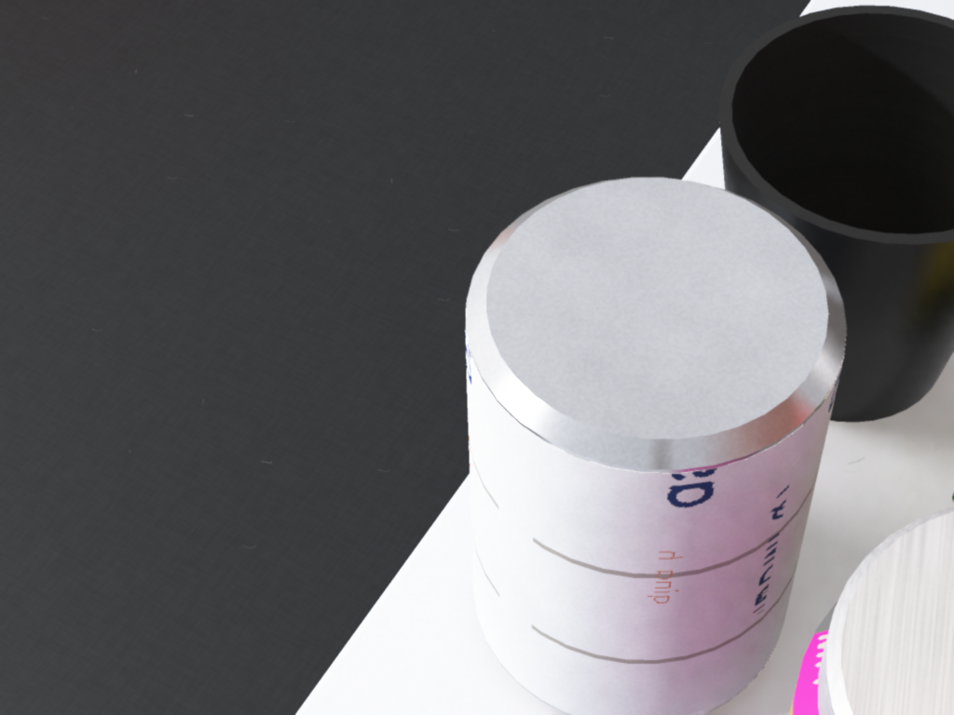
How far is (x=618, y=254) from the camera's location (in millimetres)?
366

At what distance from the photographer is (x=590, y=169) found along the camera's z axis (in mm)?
1587

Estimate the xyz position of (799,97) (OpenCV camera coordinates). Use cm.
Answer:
(8.1, -6.5, 46.3)

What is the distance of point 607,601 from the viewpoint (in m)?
0.377

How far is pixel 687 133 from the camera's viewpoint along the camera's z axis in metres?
1.612

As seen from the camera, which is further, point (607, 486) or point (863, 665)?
point (607, 486)

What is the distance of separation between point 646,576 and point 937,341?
121mm

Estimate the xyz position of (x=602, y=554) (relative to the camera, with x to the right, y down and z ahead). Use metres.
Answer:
(0.025, 0.039, 0.364)

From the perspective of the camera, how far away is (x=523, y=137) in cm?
161.3

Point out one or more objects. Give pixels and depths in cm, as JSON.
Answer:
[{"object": "cup", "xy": [860, 164], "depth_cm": 48.2}]

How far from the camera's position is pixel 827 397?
0.351 m

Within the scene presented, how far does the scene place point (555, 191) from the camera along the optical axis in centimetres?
157.2

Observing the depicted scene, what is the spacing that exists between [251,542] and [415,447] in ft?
0.479

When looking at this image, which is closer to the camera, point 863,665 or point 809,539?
point 863,665

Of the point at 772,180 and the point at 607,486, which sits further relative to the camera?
the point at 772,180

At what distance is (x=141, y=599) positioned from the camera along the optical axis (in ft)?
4.363

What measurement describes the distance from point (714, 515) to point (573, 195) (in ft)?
0.236
